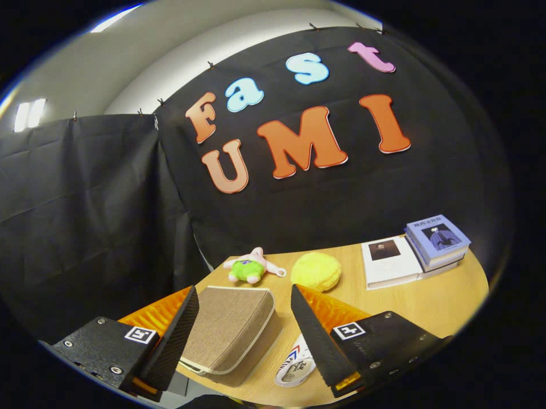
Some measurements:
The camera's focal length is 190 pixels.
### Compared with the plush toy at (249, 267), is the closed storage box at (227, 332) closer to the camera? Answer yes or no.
yes

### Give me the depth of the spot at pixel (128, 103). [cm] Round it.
158 cm

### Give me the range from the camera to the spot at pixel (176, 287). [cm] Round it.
96 cm

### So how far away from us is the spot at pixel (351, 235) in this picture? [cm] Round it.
83 cm

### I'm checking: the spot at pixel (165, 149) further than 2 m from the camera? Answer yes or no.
no

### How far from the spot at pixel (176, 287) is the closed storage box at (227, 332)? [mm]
965 mm

